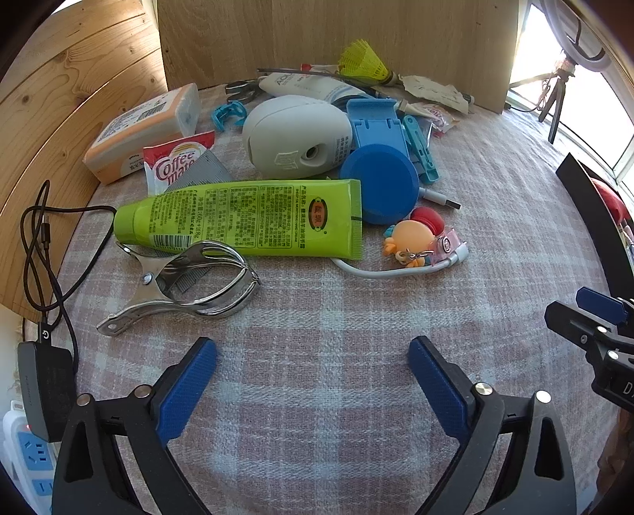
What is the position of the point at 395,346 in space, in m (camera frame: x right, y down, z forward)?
(0.042, 0.040, 0.116)

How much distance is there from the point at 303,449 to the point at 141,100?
41.7 centimetres

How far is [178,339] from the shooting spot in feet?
0.381

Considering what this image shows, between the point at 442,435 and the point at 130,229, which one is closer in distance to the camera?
the point at 442,435

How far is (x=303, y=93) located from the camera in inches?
7.27

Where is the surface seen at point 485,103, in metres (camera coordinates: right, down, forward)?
(0.278, -0.265, 0.251)

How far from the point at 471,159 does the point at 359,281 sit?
7.18 inches

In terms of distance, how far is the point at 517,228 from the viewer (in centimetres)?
15.1

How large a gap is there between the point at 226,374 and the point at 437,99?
34.4 centimetres

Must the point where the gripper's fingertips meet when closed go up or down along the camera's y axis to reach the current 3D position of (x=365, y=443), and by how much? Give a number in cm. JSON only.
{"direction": "down", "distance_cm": 5.0}

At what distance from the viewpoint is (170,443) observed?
0.089 metres

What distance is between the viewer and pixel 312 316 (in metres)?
0.123

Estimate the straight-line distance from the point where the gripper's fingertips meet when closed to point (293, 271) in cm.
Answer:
3.5

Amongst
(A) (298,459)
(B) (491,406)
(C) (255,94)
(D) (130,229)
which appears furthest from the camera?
(C) (255,94)

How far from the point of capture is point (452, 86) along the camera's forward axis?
242mm

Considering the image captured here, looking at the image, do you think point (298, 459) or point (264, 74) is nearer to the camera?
point (298, 459)

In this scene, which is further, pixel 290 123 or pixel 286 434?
pixel 290 123

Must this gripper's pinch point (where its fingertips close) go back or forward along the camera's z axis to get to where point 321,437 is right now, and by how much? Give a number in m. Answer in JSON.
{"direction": "back", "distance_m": 0.034}

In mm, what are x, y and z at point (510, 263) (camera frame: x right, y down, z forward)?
(146, -3, 137)

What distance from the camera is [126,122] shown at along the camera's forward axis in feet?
0.505

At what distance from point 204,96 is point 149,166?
18.7 cm

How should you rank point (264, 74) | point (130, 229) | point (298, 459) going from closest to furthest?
point (298, 459) → point (130, 229) → point (264, 74)

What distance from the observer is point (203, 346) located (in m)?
0.098

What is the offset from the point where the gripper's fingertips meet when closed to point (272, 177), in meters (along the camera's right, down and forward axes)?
(-0.026, -0.092, 0.016)

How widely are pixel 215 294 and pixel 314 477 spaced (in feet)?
0.344

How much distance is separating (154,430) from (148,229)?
0.365 feet

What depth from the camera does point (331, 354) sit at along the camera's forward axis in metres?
0.115
